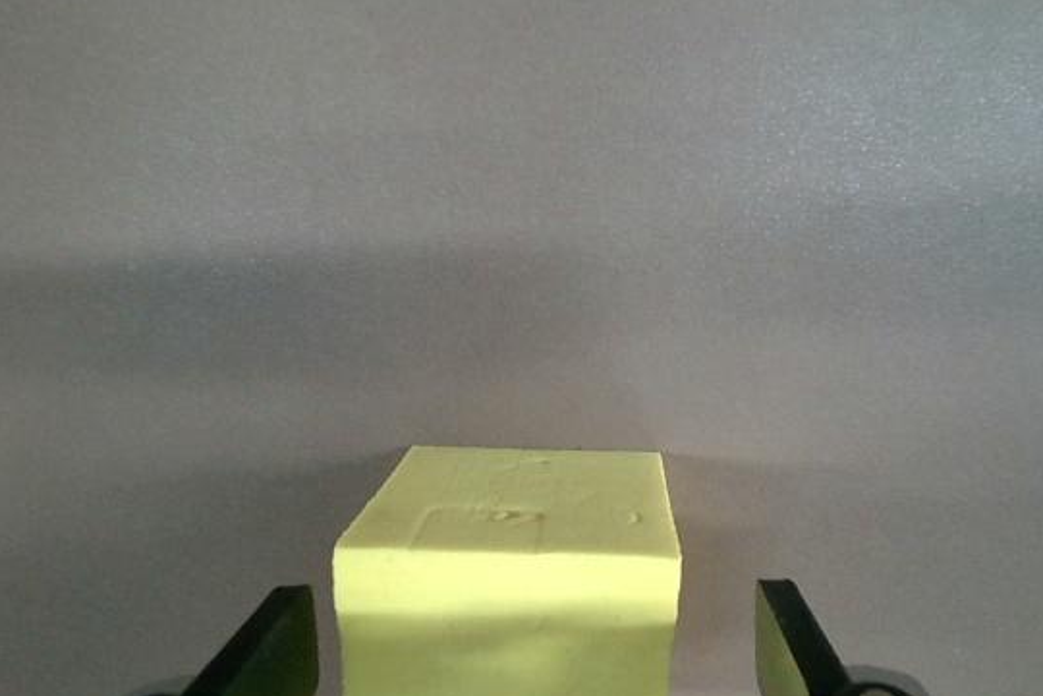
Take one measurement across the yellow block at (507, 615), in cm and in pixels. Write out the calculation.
True size ≈ 5.8 cm
Edges: (338, 615), (675, 615)
Size in the image = 675 - 338 = 337 px
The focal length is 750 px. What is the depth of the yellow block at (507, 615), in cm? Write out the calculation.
Depth = focal length · true size / size in the image = 750 · 5.8 / 337 = 12.9 cm
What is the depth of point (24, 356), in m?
0.185
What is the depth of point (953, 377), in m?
0.182
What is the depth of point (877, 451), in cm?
18.5
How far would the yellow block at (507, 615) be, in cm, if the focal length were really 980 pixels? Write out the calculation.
Depth = focal length · true size / size in the image = 980 · 5.8 / 337 = 16.9 cm
